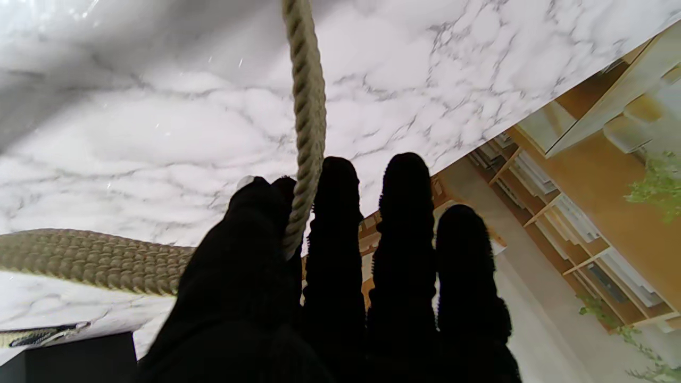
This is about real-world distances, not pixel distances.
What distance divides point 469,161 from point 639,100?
36.7 centimetres

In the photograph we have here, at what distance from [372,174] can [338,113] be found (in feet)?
0.458

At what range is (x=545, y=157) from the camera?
2.079ft

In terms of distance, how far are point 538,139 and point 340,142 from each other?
60.2cm

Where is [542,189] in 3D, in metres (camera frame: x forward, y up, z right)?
(0.613, 0.031, 0.442)

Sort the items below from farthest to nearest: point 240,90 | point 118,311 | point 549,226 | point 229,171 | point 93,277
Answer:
point 549,226 → point 118,311 → point 229,171 → point 240,90 → point 93,277

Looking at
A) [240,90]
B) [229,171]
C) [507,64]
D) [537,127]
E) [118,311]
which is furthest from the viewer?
[537,127]

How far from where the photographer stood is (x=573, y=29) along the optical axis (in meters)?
0.261

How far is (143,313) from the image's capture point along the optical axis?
0.442 m

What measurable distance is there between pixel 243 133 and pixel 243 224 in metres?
0.143

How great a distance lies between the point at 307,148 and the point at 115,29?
98 millimetres

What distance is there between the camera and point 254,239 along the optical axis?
0.071 metres

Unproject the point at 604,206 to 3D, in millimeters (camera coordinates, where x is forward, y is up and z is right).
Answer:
(569, -6, 536)

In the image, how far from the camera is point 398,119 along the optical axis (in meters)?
0.270

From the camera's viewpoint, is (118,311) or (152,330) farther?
(152,330)

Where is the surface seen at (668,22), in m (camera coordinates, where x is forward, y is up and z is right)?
(0.327, 0.211, 0.389)

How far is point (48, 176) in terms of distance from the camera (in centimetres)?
16.3

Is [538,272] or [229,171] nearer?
[229,171]

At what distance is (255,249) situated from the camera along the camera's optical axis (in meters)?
0.069

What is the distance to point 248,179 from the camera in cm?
24.9

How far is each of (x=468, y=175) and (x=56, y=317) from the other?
74.3 centimetres

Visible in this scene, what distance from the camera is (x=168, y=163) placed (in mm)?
195

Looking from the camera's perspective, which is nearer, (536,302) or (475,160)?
(536,302)
